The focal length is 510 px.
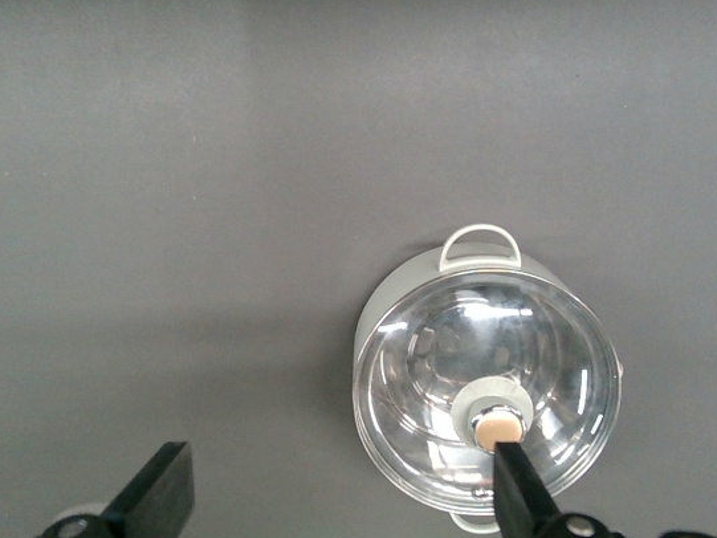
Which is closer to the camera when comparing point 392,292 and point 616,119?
point 392,292

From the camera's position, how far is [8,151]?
55.7 cm

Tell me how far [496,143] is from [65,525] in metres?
0.513

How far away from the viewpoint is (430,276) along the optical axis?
45.1 cm

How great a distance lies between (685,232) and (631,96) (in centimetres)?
16.0

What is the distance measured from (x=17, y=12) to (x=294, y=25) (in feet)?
0.926

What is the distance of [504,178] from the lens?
0.545 metres

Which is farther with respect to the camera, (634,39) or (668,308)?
(668,308)

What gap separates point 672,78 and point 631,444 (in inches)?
16.36

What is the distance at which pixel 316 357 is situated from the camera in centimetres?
59.4

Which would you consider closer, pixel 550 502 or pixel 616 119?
pixel 550 502

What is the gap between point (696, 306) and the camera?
0.566 m

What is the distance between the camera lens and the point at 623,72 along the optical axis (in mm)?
519

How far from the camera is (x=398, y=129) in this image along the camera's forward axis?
1.765 ft

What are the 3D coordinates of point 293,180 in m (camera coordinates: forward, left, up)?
(0.553, 0.070, 0.094)

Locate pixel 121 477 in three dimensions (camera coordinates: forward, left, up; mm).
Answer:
(636, 297, -261)

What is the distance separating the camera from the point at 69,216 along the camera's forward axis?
569mm

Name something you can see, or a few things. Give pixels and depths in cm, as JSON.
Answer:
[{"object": "pale pot", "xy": [485, 390], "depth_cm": 41.4}]
